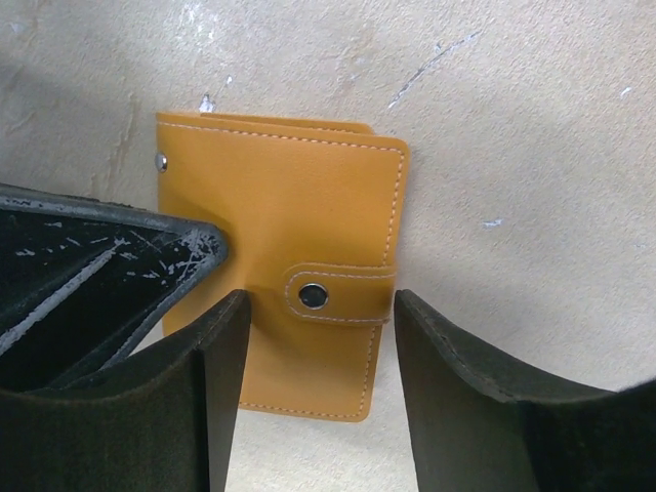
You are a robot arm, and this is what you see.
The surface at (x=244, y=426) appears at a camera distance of 18.9 cm.
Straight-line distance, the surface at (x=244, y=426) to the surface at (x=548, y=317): 13.2 cm.
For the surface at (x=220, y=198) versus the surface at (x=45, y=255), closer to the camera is the surface at (x=45, y=255).
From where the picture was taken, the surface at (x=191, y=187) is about 14.1 cm away.
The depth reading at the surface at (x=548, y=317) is 17.1 cm.
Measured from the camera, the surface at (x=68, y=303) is 10.7 cm away.
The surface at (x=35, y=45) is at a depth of 14.5 cm.
